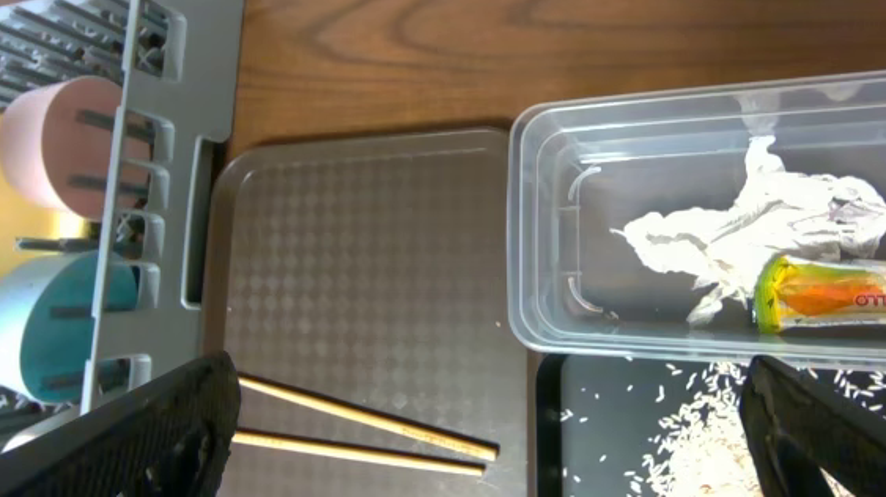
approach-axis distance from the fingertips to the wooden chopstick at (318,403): 23.4 cm
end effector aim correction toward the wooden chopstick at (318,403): Left 13.3 cm; down 23.7 cm
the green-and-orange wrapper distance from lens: 28.0 cm
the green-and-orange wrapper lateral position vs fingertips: Right 20.8 cm
